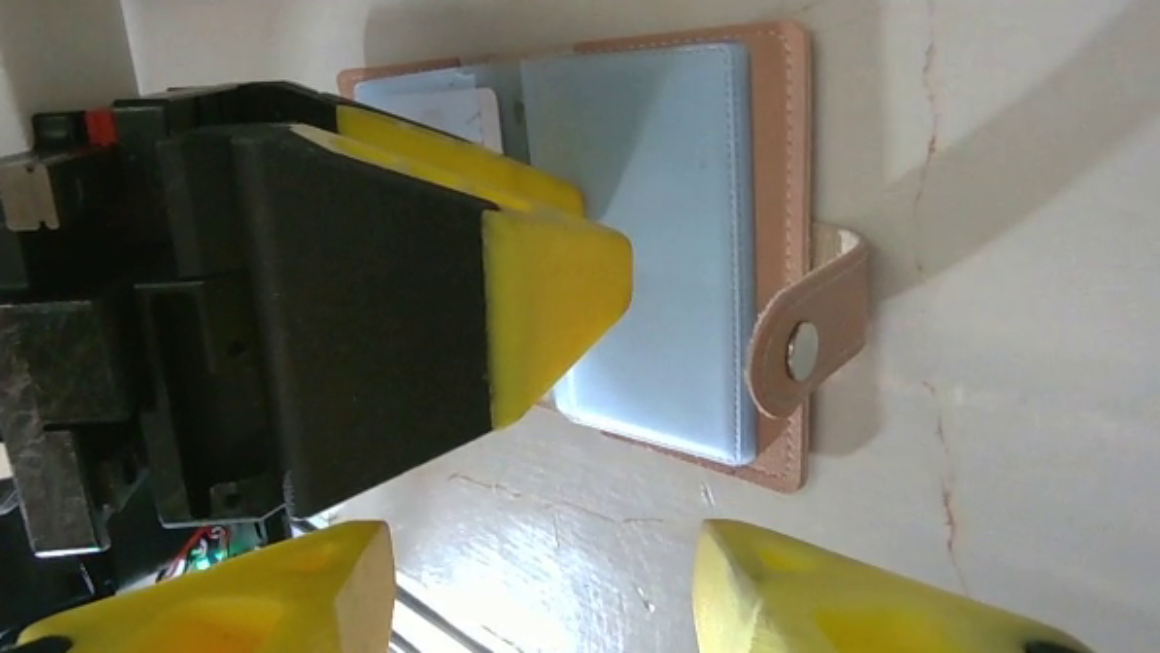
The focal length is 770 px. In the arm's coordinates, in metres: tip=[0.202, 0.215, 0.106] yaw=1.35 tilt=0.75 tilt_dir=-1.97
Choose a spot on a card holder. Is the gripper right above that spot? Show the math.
Card holder: at (690, 121)
Where the gripper would land: (848, 335)
Error right in the picture ≈ -0.037 m
Error up in the picture ≈ 0.041 m
Picture right, in the arm's axes = (cos(yaw), sin(yaw)) = (cos(1.35), sin(1.35)) = (0.219, 0.976)
Picture up, in the arm's axes = (-sin(yaw), cos(yaw)) = (-0.976, 0.219)
Move = error right · picture right + error up · picture up = -0.037 · (0.219, 0.976) + 0.041 · (-0.976, 0.219) = (-0.048, -0.027) m
Goal = tip + move = (0.202, 0.215) + (-0.048, -0.027) = (0.154, 0.188) m
Distance to move = √((-0.048)² + (-0.027)²) = 0.055 m
Lined up (within 0.02 m)? 0.055 ≥ 0.02, so no
